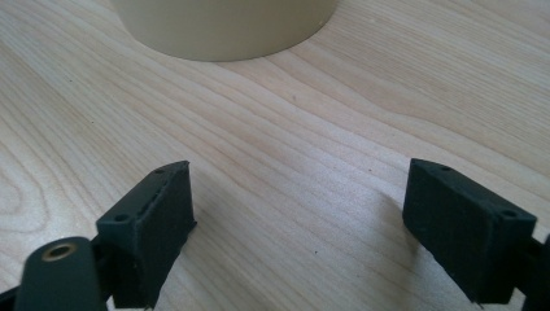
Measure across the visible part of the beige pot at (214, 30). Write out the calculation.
Actual size ≈ 9.8 cm
Opposite edges: (129, 30), (317, 30)
Size in pixels = 317 - 129 = 188 px
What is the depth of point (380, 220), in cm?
10.2
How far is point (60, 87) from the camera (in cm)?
13.3
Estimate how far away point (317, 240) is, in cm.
9.9
